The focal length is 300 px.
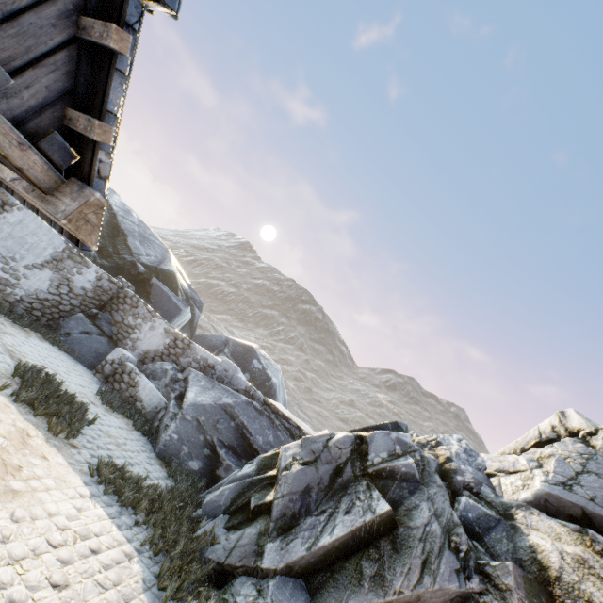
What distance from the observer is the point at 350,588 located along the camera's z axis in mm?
4695

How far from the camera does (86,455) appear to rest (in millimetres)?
5949

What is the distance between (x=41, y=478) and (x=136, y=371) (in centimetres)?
649

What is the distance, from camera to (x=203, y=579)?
16.2ft

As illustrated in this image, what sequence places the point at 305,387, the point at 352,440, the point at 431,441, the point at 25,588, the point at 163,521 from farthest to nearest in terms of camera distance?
the point at 305,387 > the point at 431,441 > the point at 352,440 > the point at 163,521 > the point at 25,588

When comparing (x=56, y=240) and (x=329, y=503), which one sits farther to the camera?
(x=56, y=240)

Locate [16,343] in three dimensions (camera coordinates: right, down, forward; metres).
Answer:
(-7.95, 1.17, 8.41)

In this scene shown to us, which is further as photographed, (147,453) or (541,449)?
(147,453)

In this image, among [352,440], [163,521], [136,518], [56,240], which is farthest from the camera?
[56,240]

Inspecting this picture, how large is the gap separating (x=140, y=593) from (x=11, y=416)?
3809mm

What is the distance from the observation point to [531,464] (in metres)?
5.90

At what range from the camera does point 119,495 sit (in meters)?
5.50

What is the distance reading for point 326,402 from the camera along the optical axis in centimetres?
6009

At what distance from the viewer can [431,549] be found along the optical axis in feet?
15.7

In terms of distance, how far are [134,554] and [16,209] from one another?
32.4ft

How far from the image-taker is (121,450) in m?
7.12

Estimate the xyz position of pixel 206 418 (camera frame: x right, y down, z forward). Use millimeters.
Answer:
(-2890, 3581, 9203)

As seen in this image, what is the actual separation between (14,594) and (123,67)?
4.73 meters

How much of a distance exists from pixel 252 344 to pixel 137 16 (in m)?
21.9

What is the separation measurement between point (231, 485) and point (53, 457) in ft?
11.4

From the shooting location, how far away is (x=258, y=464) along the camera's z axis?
7633mm

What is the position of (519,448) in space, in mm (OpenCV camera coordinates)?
(5607, 3790, 7750)

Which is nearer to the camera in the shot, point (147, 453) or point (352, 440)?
point (352, 440)
